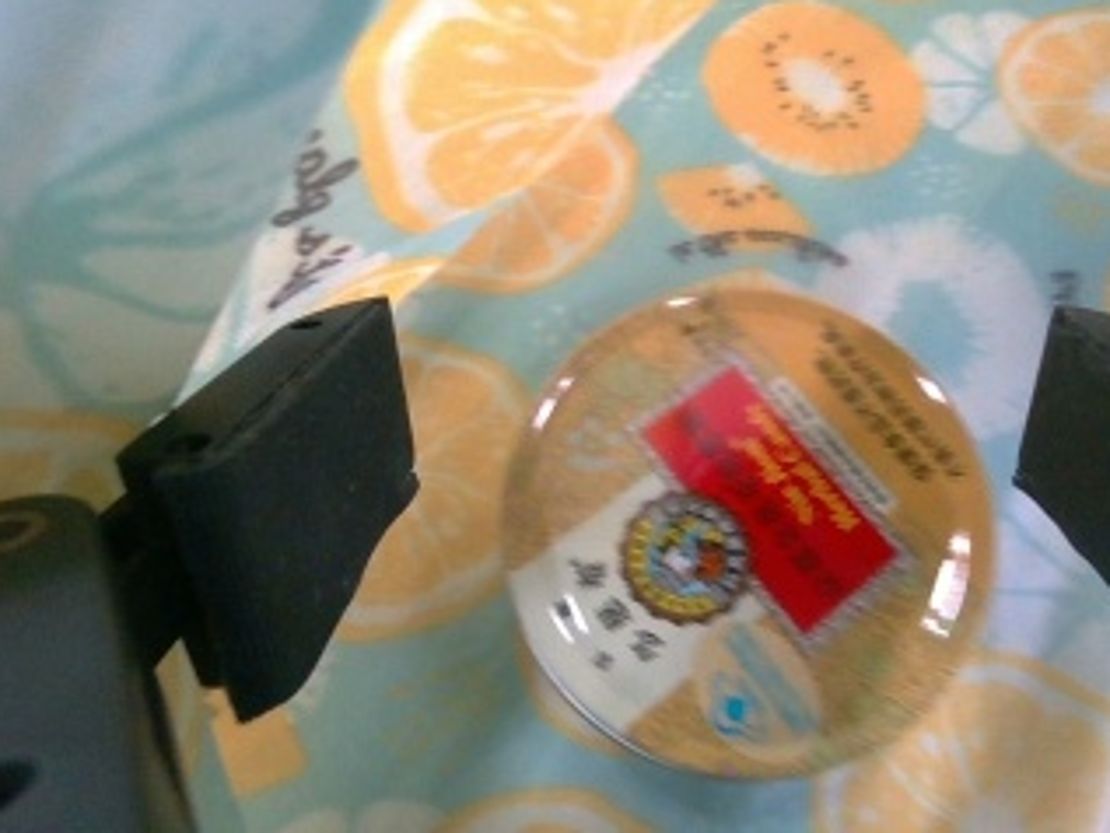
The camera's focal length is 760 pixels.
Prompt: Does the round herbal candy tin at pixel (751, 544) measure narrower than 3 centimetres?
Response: No

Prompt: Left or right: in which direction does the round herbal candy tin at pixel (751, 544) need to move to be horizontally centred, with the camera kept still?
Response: left

